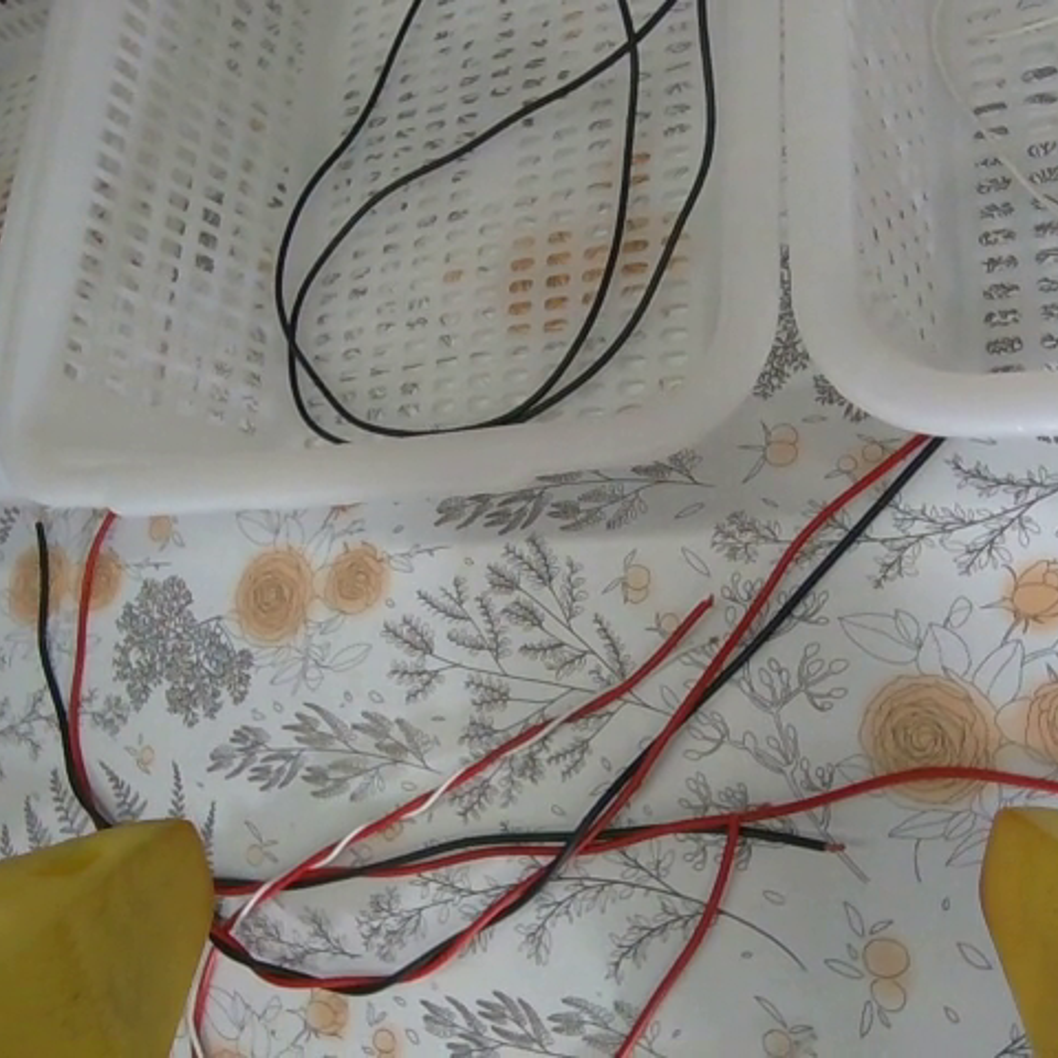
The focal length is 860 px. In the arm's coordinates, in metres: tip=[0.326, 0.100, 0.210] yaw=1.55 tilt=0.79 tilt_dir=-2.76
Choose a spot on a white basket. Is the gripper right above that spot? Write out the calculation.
White basket: at (955, 298)
Spot straight below the gripper: (824, 796)
Gap right in the picture ≈ 0.057 m
Gap up in the picture ≈ 0.154 m
Picture right, in the arm's axes = (cos(yaw), sin(yaw)) = (cos(1.55), sin(1.55)) = (0.021, 1.000)
Picture up, in the arm's axes = (-sin(yaw), cos(yaw)) = (-1.000, 0.021)
Move = gap right · picture right + gap up · picture up = 0.057 · (0.021, 1.000) + 0.154 · (-1.000, 0.021) = (-0.153, 0.060) m
New position = tip + move = (0.326, 0.100) + (-0.153, 0.060) = (0.173, 0.160) m
Length of the move = √((-0.153)² + 0.060²) = 0.164 m
Lined up (within 0.02 m)? 0.164 ≥ 0.02, so no
